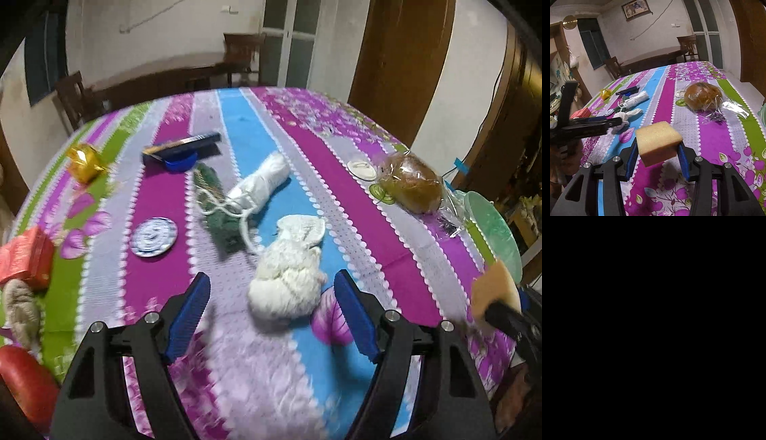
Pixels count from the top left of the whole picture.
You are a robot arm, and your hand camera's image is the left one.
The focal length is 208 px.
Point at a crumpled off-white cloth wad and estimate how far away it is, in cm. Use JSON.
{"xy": [288, 277], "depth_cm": 11.9}
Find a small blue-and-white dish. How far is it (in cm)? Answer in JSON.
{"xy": [154, 237], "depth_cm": 15.6}
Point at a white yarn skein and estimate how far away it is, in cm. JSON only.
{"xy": [260, 185], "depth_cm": 18.0}
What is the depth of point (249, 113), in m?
0.351
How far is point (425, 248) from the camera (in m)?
0.182
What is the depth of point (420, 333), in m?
0.061
